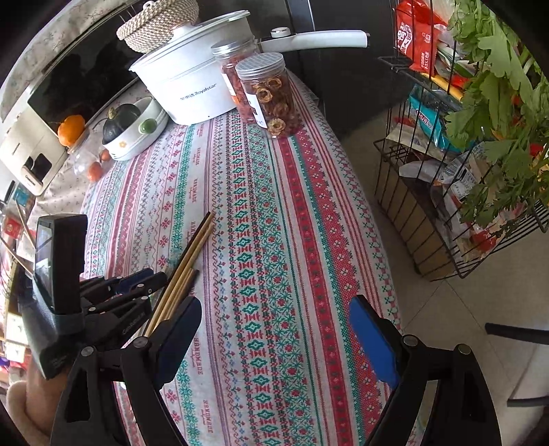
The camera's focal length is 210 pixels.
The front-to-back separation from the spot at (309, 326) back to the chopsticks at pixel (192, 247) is 6.0 cm.
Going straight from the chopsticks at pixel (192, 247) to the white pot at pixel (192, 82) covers 25.4 cm.
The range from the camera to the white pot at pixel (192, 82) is 24.0 cm.
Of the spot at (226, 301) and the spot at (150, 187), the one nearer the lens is the spot at (226, 301).
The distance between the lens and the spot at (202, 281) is 22.0 cm.
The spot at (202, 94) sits 26.4 cm from the camera.
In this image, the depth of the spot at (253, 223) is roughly 23.1 cm.
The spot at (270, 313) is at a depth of 19.0 cm.
